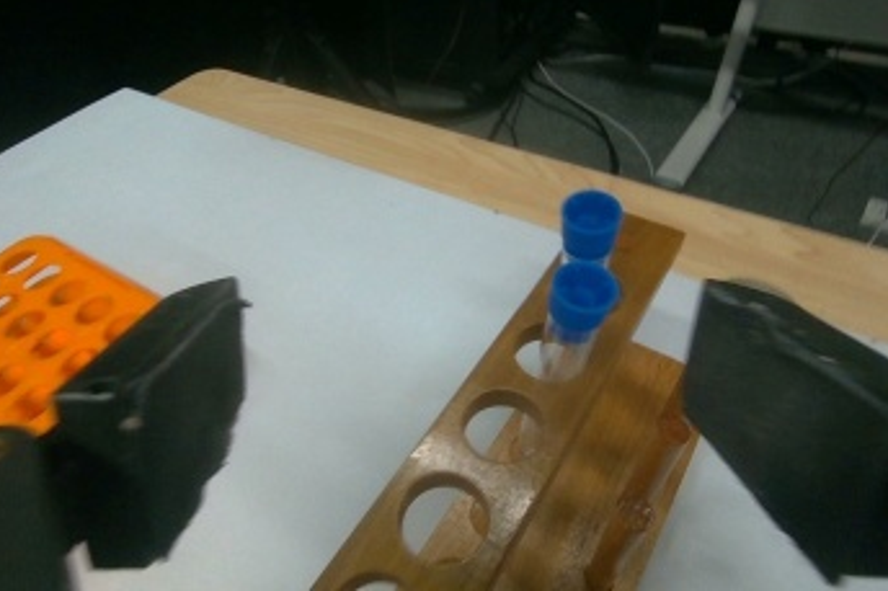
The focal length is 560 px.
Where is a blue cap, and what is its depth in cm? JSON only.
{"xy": [592, 212], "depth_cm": 15.8}
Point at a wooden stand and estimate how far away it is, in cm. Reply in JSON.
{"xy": [551, 525], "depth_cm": 20.4}
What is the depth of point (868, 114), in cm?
146.8
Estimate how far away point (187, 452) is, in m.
0.072
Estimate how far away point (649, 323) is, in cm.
28.3
